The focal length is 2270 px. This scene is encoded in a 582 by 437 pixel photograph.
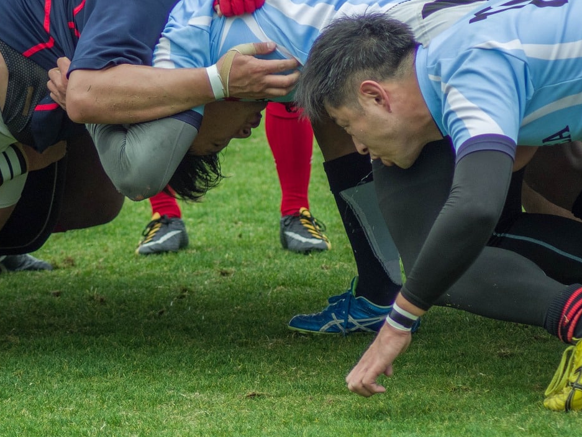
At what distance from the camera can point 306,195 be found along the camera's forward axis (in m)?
10.7

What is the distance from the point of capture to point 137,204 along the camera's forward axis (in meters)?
12.8

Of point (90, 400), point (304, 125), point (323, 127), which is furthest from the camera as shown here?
point (304, 125)

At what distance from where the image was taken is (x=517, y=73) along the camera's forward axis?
5.48 m

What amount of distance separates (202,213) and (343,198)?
176 inches

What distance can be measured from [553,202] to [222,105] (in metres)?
1.25

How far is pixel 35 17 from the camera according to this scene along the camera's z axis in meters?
7.43

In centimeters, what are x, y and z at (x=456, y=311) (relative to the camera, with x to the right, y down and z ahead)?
(62, 35, 848)

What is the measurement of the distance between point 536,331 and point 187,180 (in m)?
1.39

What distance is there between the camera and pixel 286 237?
10671 mm

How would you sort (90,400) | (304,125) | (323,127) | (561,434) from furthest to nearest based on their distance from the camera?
(304,125)
(323,127)
(90,400)
(561,434)

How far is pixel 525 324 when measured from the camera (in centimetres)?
718

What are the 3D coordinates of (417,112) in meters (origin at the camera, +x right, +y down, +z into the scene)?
(0.32, -0.27, 5.75)

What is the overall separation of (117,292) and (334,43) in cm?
370

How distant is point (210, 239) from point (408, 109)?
217 inches

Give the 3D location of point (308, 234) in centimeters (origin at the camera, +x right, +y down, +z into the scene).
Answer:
(8, 7, 1064)

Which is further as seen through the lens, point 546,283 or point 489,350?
point 489,350

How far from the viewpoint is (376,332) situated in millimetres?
7941

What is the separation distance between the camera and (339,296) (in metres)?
8.00

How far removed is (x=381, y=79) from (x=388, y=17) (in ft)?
2.13

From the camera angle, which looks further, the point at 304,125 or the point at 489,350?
the point at 304,125

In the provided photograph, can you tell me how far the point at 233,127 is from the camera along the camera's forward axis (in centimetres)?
751

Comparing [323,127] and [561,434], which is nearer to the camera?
[561,434]
